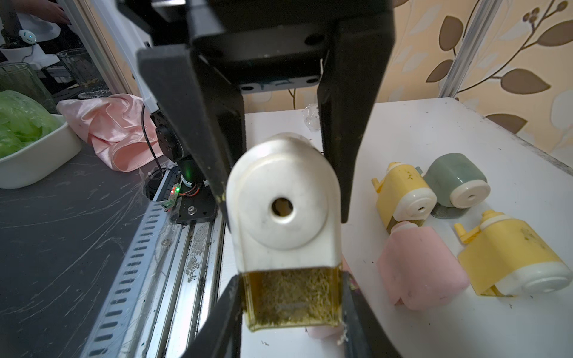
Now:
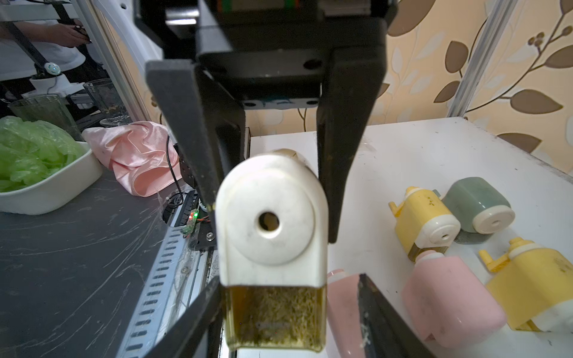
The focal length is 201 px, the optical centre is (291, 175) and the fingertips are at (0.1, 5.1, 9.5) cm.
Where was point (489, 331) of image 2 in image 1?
[452, 294]
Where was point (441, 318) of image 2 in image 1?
[409, 282]
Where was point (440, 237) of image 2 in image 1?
[416, 209]
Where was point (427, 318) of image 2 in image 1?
[397, 284]
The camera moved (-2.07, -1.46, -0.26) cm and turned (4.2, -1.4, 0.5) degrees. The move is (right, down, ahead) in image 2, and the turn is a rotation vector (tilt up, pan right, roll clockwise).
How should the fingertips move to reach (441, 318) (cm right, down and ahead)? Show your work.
Match in image 1: (409, 282)
Lens distortion: small
Corrected for the turn = (409, 282) rotated by (-4.2, 1.4, -0.5) degrees = (422, 302)
Parallax in x = 422 - 441 = -19 px
Pixels from centre = 422 - 291 = 131 px
Depth = (focal length * move right - pixels from centre * move ahead) / parallax = (201 * (-2.07) - 131 * (-0.26)) / (-19) = (-416.07 - (-34.06)) / (-19) = -382.01 / (-19) = 20.1 cm
Right of the camera ~ 15.0 cm
Down from the camera ~ 13.4 cm
Offset = (right, down, depth) - fingertips = (15.0, 13.4, 20.1) - (0.1, 5.1, 9.5) = (14.9, 8.3, 10.6) cm
Between the fingers? no
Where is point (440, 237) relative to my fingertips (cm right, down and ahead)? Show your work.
Match in image 1: (416, 209)
Lens distortion: small
Corrected for the turn = (416, 209) rotated by (-4.2, 1.4, -0.5) degrees = (425, 224)
Parallax in x = 425 - 440 = -15 px
Pixels from centre = 425 - 291 = 134 px
Depth = (focal length * move right - pixels from centre * move ahead) / parallax = (201 * (-2.07) - 134 * (-0.26)) / (-15) = (-416.07 - (-34.84)) / (-15) = -381.23 / (-15) = 25.4 cm
Right of the camera ~ 18.8 cm
Down from the camera ~ 7.3 cm
Offset = (right, down, depth) - fingertips = (18.8, 7.3, 25.4) - (0.1, 5.1, 9.5) = (18.7, 2.2, 15.9) cm
Between the fingers? no
